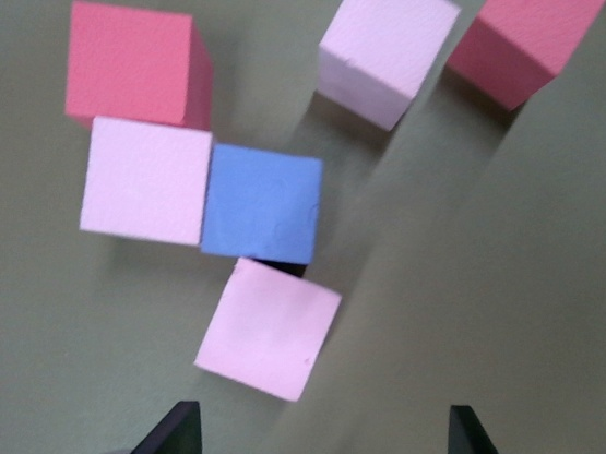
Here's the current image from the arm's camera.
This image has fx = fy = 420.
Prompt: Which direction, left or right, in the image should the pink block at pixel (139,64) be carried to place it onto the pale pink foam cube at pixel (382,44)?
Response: right

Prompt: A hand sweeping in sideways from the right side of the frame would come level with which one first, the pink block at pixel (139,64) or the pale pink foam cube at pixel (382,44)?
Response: the pale pink foam cube

